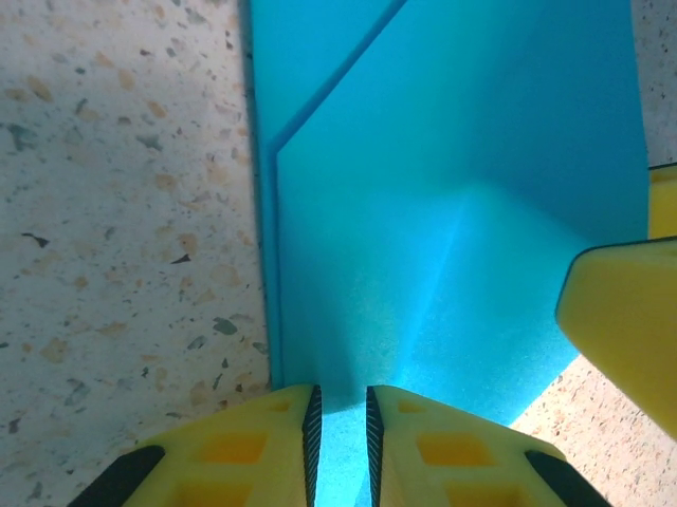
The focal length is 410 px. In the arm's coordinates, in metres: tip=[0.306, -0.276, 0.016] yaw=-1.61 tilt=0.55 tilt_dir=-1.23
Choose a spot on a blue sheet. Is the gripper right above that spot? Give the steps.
Blue sheet: pixel (452, 143)
Going straight down, the gripper lands at: (333, 392)
Error right in the image ≈ 0.029 m
Error up in the image ≈ 0.057 m
Image right, in the arm's axes = (cos(yaw), sin(yaw)) = (cos(-1.61), sin(-1.61)) = (-0.039, -0.999)
Image up, in the arm's axes = (-sin(yaw), cos(yaw)) = (0.999, -0.039)
Move = error right × image right + error up × image up = 0.029 × (-0.039, -0.999) + 0.057 × (0.999, -0.039) = (0.056, -0.031) m
Target = tip + move = (0.306, -0.276) + (0.056, -0.031) = (0.362, -0.307) m
Length of the move = √(0.056² + (-0.031)²) = 0.064 m
Lined up (within 0.02 m)? 0.064 ≥ 0.02, so no
